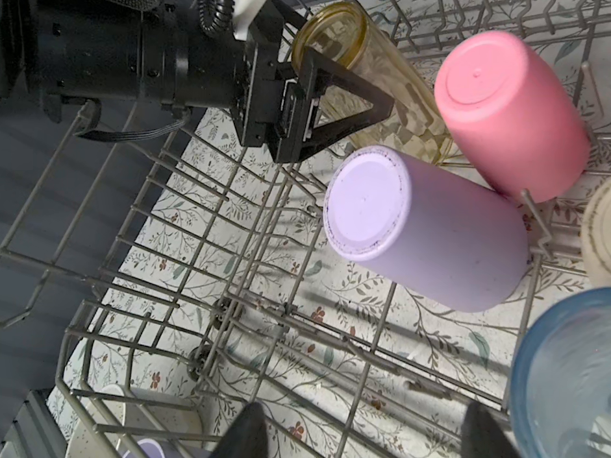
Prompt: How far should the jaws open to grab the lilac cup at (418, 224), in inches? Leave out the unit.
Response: 2.6

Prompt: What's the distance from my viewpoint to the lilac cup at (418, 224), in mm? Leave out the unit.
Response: 220

